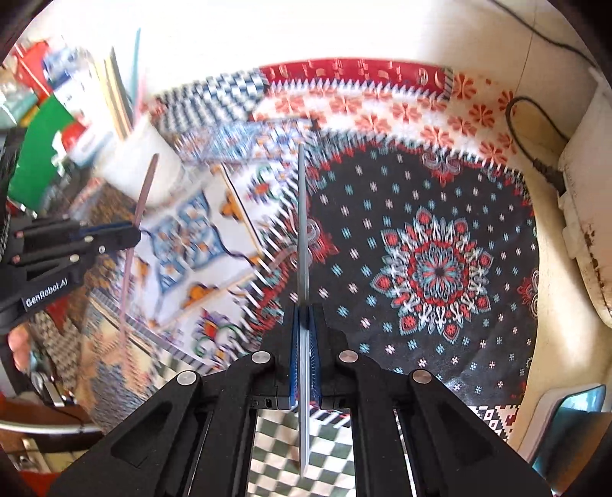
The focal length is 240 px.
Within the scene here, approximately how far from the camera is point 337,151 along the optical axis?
0.231m

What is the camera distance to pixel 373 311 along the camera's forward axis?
0.173 meters

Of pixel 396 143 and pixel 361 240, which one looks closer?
pixel 361 240

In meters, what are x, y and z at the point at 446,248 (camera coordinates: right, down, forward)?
(0.126, -0.004, 0.174)

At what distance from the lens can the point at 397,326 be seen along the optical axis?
0.165m

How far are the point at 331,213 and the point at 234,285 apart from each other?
10.8cm

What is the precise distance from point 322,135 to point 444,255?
0.593ft

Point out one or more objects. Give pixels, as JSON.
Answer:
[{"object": "dark cord", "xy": [509, 121]}, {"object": "grey chopstick", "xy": [303, 229]}]

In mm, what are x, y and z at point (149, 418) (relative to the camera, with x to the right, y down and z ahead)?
(-44, 48, 46)

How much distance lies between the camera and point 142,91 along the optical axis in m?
0.310

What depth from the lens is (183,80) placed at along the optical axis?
287mm

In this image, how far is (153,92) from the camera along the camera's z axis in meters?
0.314

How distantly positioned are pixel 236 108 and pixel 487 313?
0.402 meters

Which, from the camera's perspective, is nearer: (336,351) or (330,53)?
(336,351)

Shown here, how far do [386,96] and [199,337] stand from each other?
0.358 m

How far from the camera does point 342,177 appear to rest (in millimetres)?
219

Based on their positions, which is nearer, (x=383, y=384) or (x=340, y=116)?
(x=383, y=384)

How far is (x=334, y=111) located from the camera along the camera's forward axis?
0.253m
